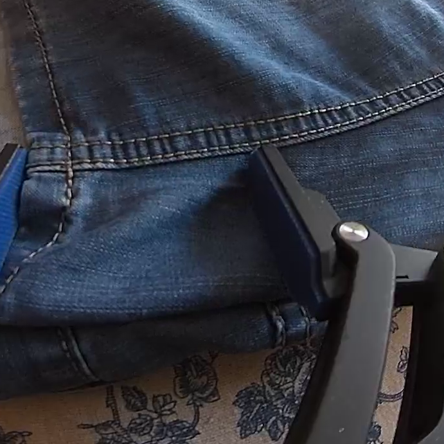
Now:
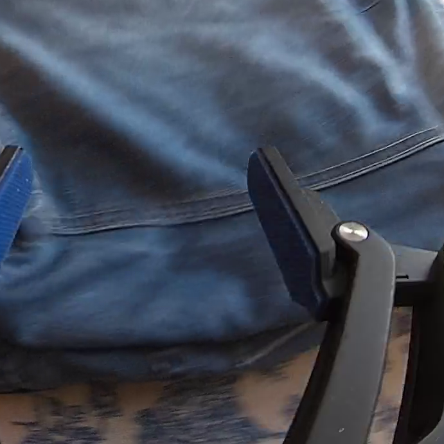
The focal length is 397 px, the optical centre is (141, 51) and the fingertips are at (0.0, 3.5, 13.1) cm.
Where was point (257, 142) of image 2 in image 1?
[342, 53]
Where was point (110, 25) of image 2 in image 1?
out of view
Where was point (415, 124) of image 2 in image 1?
out of view
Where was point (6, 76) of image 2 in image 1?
out of view
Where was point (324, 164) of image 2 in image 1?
[412, 78]
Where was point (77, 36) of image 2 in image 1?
out of view
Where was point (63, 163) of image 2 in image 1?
[121, 71]
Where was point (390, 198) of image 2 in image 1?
out of view
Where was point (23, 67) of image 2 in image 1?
out of view
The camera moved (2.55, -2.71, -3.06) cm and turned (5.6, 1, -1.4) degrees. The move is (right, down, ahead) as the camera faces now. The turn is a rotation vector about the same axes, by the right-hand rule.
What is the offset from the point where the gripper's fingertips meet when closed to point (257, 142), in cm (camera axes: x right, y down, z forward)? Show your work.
Same point in image 1: (342, 53)
Lens distortion: too large to triangulate
Depth: about 17.9 cm
Right of the camera: about 5.5 cm
Down from the camera: about 4.3 cm
From the fingertips = (right, down, depth) - fingertips = (5.5, 4.3, 17.9) - (0.0, 3.5, 13.1) = (5.5, 0.8, 4.8) cm
Would the fingertips close on that exact spot? no
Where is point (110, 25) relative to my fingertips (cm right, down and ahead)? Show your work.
Same point in image 1: out of view, so can't triangulate
Depth: about 22.4 cm
Right of the camera = (x - centre x) * depth / focal length = (110 - 141) * 22.4 / 397 = -1.7 cm
Down from the camera = (y - centre y) * depth / focal length = (25 - 51) * 22.4 / 397 = -1.5 cm
From the fingertips = (right, down, depth) - fingertips = (-1.7, -1.5, 22.4) - (0.0, 3.5, 13.1) = (-1.7, -5.0, 9.3) cm
Would the fingertips close on that exact spot? no
